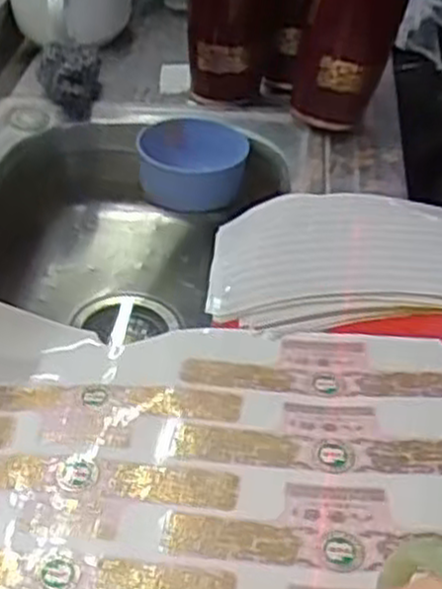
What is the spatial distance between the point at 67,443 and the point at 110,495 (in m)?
0.048

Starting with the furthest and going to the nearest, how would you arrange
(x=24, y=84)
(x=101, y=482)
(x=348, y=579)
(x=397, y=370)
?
1. (x=24, y=84)
2. (x=397, y=370)
3. (x=101, y=482)
4. (x=348, y=579)

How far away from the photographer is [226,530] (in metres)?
0.430

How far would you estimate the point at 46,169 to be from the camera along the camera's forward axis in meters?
0.880

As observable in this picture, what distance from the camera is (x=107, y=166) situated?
0.881m

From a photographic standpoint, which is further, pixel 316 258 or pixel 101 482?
pixel 316 258

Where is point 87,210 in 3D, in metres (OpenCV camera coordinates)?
(-0.141, -0.086, 0.841)

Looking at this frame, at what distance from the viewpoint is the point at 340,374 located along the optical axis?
541mm

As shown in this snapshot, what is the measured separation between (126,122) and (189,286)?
0.674ft

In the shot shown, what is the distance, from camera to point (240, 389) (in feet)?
1.707

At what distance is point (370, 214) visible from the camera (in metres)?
0.714

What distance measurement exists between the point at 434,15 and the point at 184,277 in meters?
0.501

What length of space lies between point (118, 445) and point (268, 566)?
12.1 centimetres

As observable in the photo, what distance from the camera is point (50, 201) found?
0.912 m

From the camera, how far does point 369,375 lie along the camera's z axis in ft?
1.769

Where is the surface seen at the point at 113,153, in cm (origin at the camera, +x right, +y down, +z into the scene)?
(-11.6, -14.7, 86.7)

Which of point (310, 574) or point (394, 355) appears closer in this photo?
point (310, 574)

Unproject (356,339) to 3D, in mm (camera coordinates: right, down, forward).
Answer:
(95, 34, 571)

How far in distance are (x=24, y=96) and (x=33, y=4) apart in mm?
120

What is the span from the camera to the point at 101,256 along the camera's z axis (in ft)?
2.627

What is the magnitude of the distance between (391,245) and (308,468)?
0.954 ft

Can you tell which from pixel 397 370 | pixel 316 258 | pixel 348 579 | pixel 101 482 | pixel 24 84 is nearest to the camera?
pixel 348 579

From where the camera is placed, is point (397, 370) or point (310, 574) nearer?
point (310, 574)
